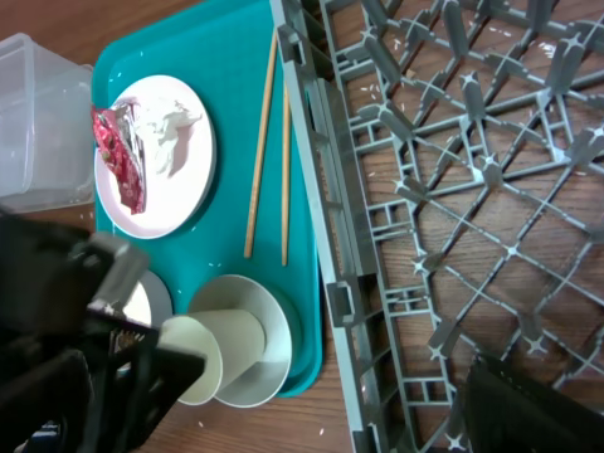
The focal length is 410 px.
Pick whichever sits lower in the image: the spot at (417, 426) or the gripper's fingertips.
the spot at (417, 426)
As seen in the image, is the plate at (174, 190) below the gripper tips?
no
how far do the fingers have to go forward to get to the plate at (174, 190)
37.0 centimeters
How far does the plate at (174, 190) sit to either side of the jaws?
11.9 centimeters to the left
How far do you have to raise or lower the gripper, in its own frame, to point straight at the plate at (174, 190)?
8.7 centimeters down
